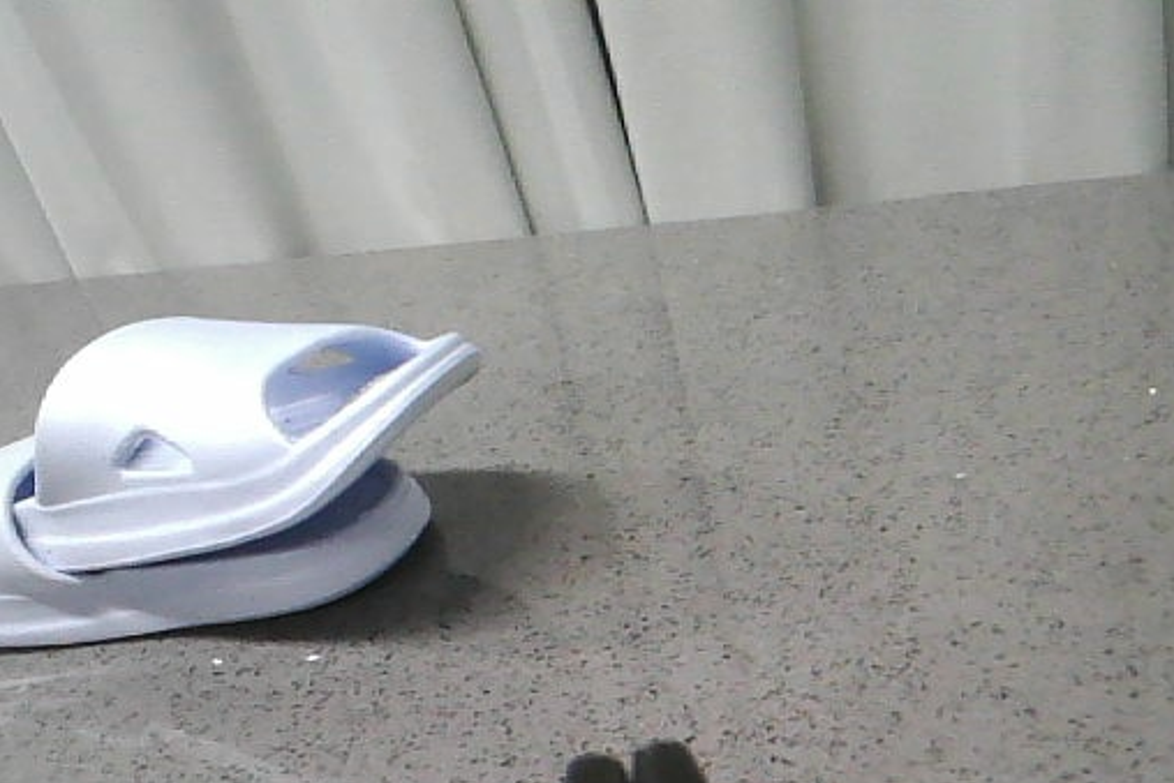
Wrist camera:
The slipper seen at (195,435) appears at a camera distance of 32 centimeters.
The length of the slipper seen at (195,435) is about 14 centimeters.
